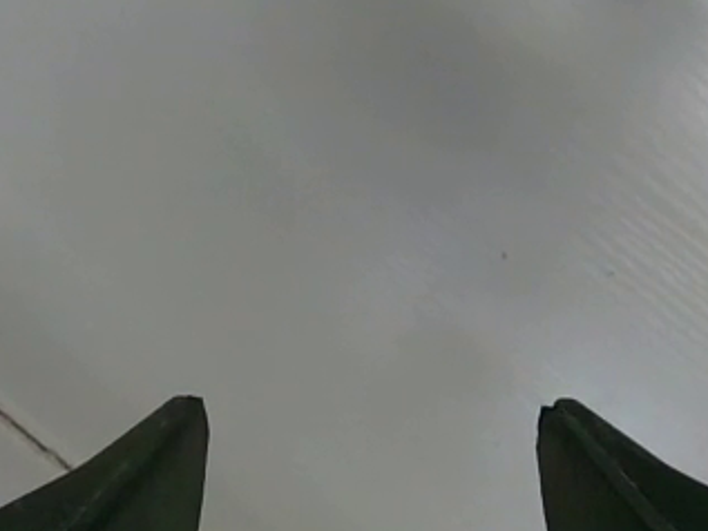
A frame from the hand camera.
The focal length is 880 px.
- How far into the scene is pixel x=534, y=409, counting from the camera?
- 36.6 cm
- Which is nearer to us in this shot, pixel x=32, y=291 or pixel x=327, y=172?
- pixel x=327, y=172
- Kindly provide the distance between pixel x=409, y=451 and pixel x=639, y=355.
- 11.1 cm
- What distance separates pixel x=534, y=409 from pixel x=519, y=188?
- 9.6 cm
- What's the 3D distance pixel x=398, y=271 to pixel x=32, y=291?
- 18.1 cm
